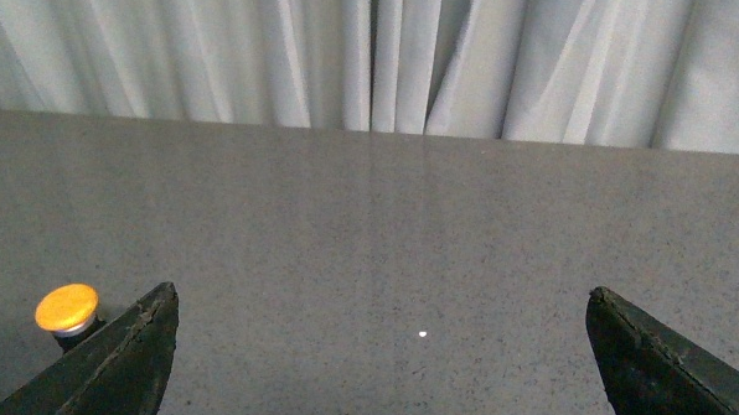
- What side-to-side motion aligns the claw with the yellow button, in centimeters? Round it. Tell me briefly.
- Taken left-right from the claw, the yellow button is located 18 centimetres to the left.
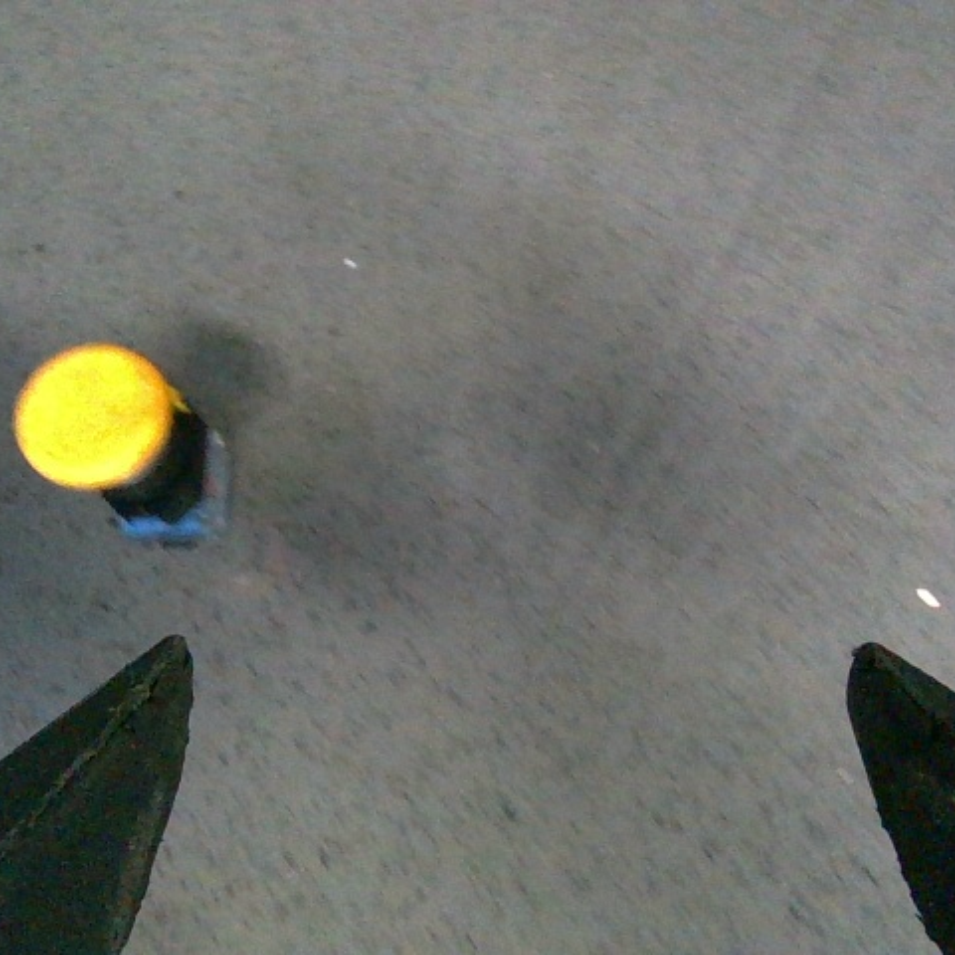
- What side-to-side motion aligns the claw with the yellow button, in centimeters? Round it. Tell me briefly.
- Taken left-right from the claw, the yellow button is located 9 centimetres to the left.
